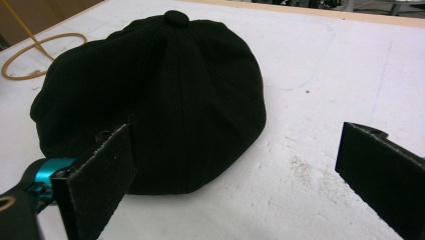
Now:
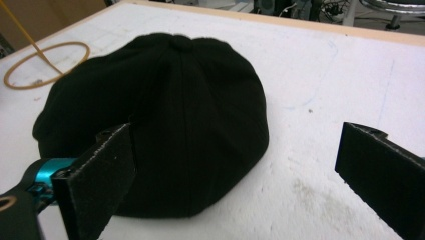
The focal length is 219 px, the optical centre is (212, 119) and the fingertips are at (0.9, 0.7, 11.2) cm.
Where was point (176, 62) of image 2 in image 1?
[171, 36]
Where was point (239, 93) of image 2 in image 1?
[235, 71]
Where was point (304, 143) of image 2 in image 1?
[301, 122]
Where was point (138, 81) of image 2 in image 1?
[134, 56]
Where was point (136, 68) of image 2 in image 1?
[132, 43]
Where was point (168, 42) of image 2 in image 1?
[163, 18]
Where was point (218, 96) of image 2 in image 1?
[214, 73]
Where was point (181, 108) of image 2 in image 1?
[178, 82]
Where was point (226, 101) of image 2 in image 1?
[222, 78]
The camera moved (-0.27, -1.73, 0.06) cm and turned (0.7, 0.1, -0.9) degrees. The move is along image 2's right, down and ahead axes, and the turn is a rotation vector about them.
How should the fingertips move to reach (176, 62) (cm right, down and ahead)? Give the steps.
Match in image 1: (171, 36)
Lens distortion: small
Without the rotation = (171, 36) rotated by (-0.7, -0.1, 0.9) degrees = (172, 38)
Disparity in y = 38 − 62 = -24 px
Pixels from centre = 38 − 119 = -81 px
Depth = (focal length × move down − pixels from centre × move ahead) ÷ disparity = (219 × (-1.73) − (-81) × 0.06) ÷ (-24) = (-378.87 − (-4.86)) ÷ (-24) = -374.01 ÷ (-24) = 15.6 cm
Right of the camera = (x − centre x) × depth ÷ focal length = (176 − 212) × 15.6 ÷ 219 = -2.6 cm
Down from the camera = (y − centre y) × depth ÷ focal length = (62 − 119) × 15.6 ÷ 219 = -4.1 cm
From the fingertips = (right, down, depth) − fingertips = (-2.6, -4.1, 15.6) − (0.9, 0.7, 11.2) = (-3.5, -4.8, 4.4) cm
Between the fingers? no
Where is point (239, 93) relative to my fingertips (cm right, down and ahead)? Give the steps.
Match in image 1: (235, 71)
Lens distortion: small
Without the rotation = (235, 71) rotated by (-0.7, -0.1, 0.9) degrees = (235, 74)
Disparity in y = 74 − 93 = -19 px
Pixels from centre = 74 − 119 = -45 px
Depth = (focal length × move down − pixels from centre × move ahead) ÷ disparity = (219 × (-1.73) − (-45) × 0.06) ÷ (-19) = (-378.87 − (-2.7)) ÷ (-19) = -376.17 ÷ (-19) = 19.8 cm
Right of the camera = (x − centre x) × depth ÷ focal length = (239 − 212) × 19.8 ÷ 219 = 2.4 cm
Down from the camera = (y − centre y) × depth ÷ focal length = (93 − 119) × 19.8 ÷ 219 = -2.4 cm
From the fingertips = (right, down, depth) − fingertips = (2.4, -2.4, 19.8) − (0.9, 0.7, 11.2) = (1.5, -3.1, 8.6) cm
Between the fingers? no
